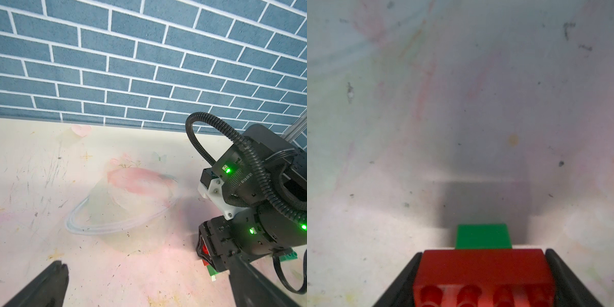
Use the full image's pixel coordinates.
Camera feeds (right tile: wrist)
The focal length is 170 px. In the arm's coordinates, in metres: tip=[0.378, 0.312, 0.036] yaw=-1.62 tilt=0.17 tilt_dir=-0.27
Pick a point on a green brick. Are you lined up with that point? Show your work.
Green brick: at (483, 237)
Where the gripper would land: (481, 257)
Offset right in the image ~ 0.002 m
Offset up in the image ~ 0.004 m
Image right, in the arm's axes = (cos(yaw), sin(yaw)) = (cos(-1.62), sin(-1.62)) = (-0.049, -0.999)
Image up, in the arm's axes = (-sin(yaw), cos(yaw)) = (0.999, -0.049)
Move = offset right * image right + offset up * image up = 0.002 * (-0.049, -0.999) + 0.004 * (0.999, -0.049) = (0.004, -0.002) m
New position = tip + move = (0.378, 0.312) + (0.004, -0.002) = (0.382, 0.310) m
Length of the move = sqrt(0.004**2 + (-0.002)**2) = 0.004 m
Lined up (within 0.02 m)? 0.004 < 0.02, so yes
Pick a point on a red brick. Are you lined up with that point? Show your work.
Red brick: at (481, 263)
Where the gripper would land: (481, 257)
Offset right in the image ~ 0.000 m
Offset up in the image ~ 0.009 m, after correcting for the viewing angle (in raw pixels, the point is below the landing spot)
Image right, in the arm's axes = (cos(yaw), sin(yaw)) = (cos(-1.62), sin(-1.62)) = (-0.049, -0.999)
Image up, in the arm's axes = (-sin(yaw), cos(yaw)) = (0.999, -0.049)
Move = offset right * image right + offset up * image up = 0.000 * (-0.049, -0.999) + 0.009 * (0.999, -0.049) = (0.009, 0.000) m
New position = tip + move = (0.378, 0.312) + (0.009, 0.000) = (0.387, 0.312) m
Length of the move = sqrt(0.009**2 + 0.000**2) = 0.009 m
Lined up (within 0.02 m)? 0.009 < 0.02, so yes
